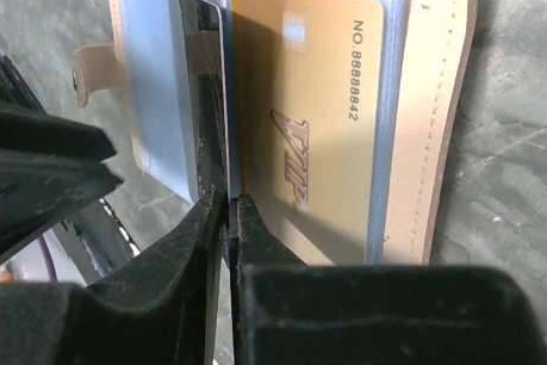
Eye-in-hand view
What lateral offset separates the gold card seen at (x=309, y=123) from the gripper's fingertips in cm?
right: 2.1
